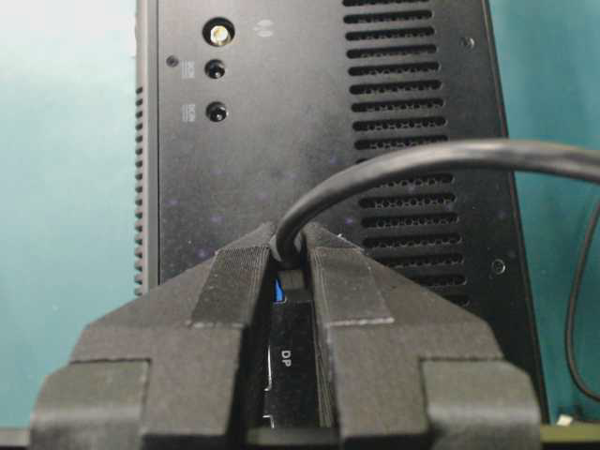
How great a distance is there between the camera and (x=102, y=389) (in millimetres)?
78

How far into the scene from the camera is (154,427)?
73 mm

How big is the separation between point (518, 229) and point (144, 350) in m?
0.137

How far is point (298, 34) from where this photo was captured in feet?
0.662

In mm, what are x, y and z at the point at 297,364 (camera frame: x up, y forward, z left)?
(-38, 179, 0)

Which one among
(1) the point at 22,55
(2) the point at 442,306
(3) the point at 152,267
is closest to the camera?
(2) the point at 442,306

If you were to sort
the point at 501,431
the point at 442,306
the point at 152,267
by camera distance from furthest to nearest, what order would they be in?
the point at 152,267 → the point at 442,306 → the point at 501,431

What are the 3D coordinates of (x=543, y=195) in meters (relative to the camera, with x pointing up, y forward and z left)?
(0.024, 0.380, -0.153)

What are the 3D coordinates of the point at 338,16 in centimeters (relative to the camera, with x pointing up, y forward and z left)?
(7.3, 20.3, -1.4)

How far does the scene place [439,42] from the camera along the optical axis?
0.200 meters

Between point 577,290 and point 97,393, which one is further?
point 577,290

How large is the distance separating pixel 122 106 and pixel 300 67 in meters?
0.230

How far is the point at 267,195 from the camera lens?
0.190m

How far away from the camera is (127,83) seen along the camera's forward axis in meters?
0.400

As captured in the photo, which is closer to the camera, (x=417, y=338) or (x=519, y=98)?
(x=417, y=338)

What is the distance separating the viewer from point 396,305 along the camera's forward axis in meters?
0.098

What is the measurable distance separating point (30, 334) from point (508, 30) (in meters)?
0.363

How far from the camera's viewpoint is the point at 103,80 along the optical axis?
39.9 centimetres

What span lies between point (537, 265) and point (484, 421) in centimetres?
32.3

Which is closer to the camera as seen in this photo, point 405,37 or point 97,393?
point 97,393

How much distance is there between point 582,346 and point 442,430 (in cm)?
33.1

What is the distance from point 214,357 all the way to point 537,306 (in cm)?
32.5

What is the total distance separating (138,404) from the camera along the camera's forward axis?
7.6 centimetres
